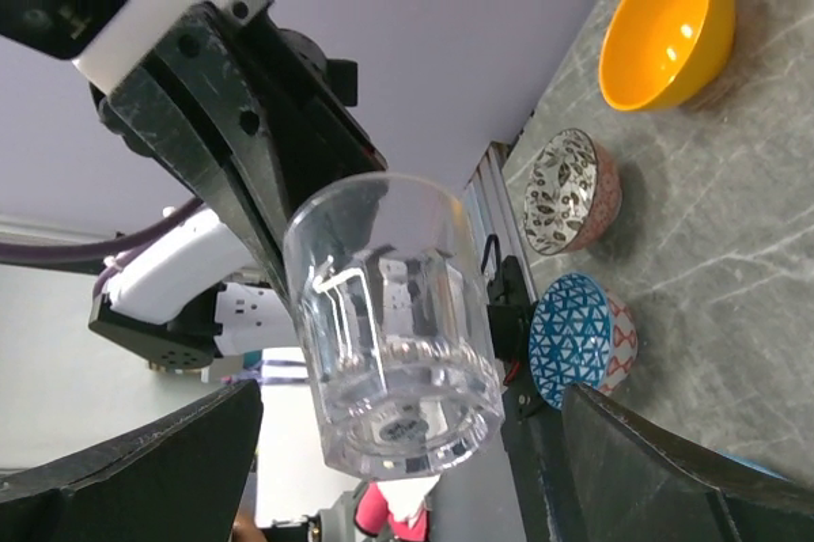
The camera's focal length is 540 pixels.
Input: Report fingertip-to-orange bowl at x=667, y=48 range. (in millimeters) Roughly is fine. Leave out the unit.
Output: 420
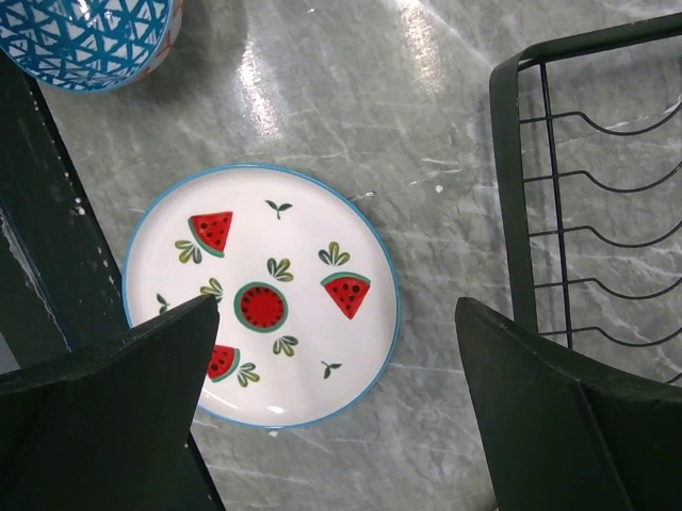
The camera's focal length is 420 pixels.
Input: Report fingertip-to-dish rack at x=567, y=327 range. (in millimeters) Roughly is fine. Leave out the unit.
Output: 232
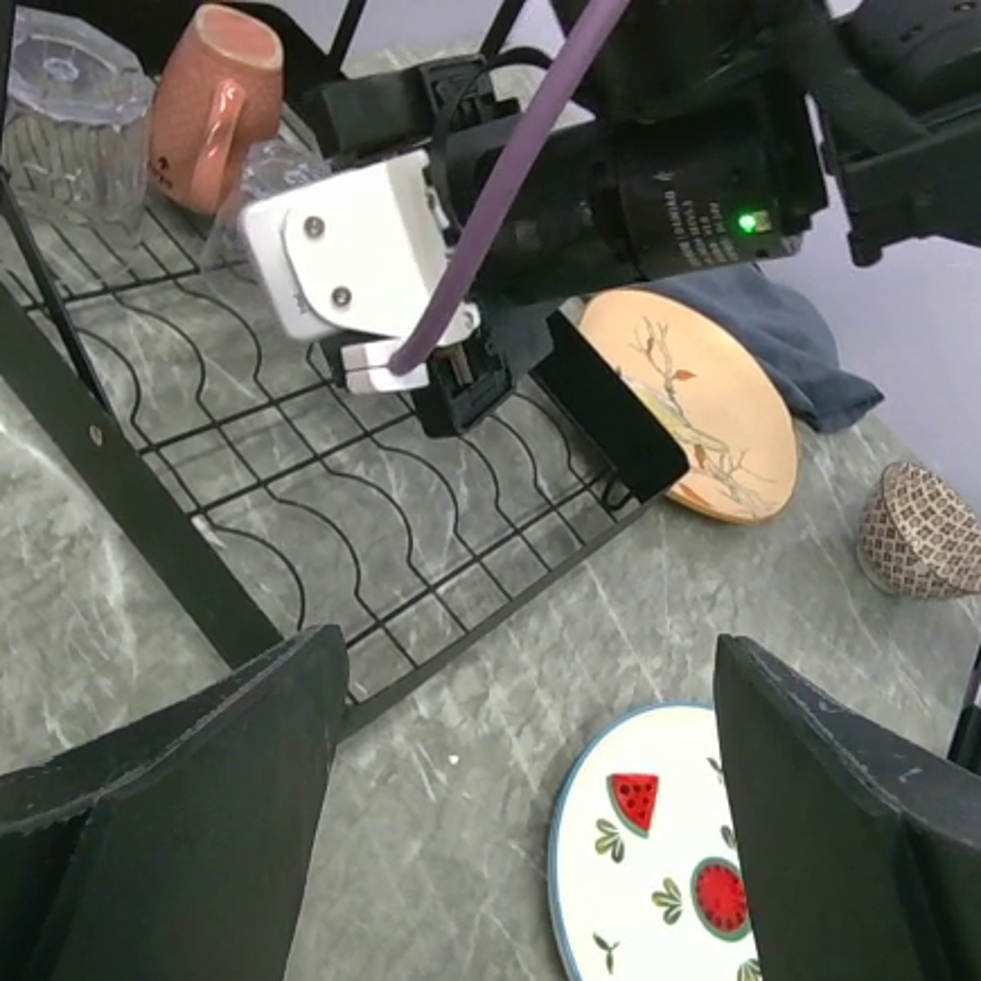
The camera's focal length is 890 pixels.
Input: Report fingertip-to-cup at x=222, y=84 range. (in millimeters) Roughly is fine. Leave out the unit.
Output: 420
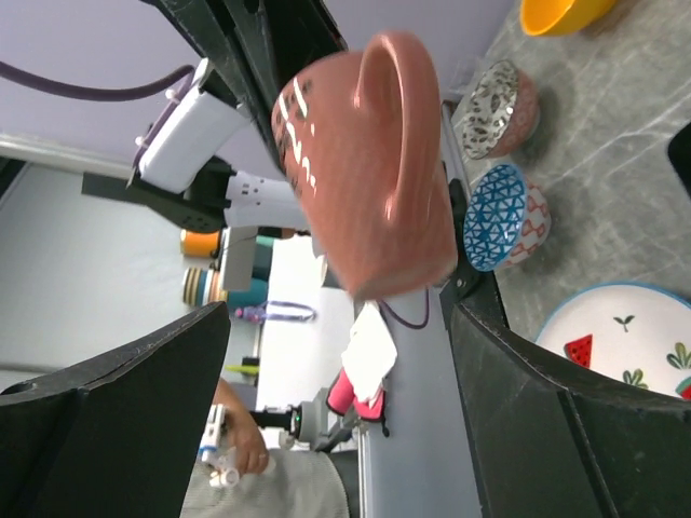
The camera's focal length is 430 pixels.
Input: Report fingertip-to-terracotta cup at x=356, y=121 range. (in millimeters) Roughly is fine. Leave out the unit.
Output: 69
